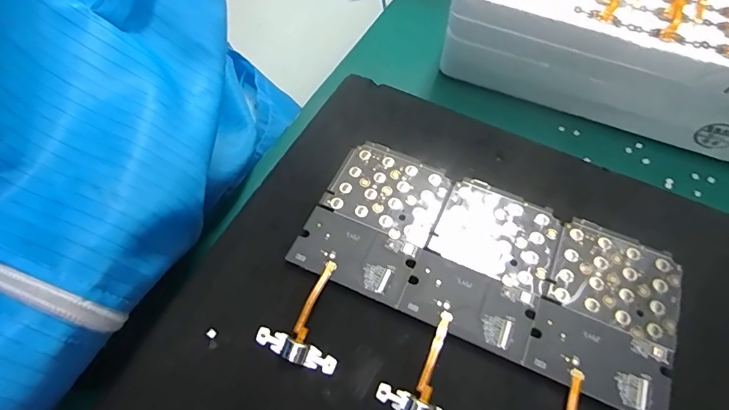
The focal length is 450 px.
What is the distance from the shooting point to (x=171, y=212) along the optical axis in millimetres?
178

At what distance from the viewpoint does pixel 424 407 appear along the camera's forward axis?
0.577 feet

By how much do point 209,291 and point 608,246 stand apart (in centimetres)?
18.5

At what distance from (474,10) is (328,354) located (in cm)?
20.8

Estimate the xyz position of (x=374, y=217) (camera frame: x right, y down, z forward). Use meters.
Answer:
(0.005, 0.006, 0.222)

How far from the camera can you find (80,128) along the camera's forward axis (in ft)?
0.570

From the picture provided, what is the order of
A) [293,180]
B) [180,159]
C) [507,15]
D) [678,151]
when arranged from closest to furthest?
1. [180,159]
2. [293,180]
3. [507,15]
4. [678,151]

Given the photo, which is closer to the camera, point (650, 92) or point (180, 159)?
point (180, 159)

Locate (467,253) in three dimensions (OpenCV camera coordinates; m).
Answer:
(0.048, 0.023, 0.212)

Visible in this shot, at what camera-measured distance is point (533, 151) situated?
0.252 m

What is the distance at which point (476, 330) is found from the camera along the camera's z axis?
0.193 metres

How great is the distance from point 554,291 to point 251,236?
0.464 ft

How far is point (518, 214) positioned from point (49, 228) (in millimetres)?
196

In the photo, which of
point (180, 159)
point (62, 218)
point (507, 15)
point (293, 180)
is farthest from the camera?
point (507, 15)

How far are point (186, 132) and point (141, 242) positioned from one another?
0.159ft

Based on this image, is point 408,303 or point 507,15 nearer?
point 408,303

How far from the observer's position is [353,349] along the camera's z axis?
0.193m

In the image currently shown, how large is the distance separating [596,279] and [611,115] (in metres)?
0.131

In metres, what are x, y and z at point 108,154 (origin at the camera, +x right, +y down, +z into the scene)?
(-0.097, -0.019, 0.172)

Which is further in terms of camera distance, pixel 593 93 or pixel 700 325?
pixel 593 93

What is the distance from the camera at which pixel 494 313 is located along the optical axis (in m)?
0.196

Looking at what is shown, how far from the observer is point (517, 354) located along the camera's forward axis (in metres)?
0.188

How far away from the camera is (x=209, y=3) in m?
0.207
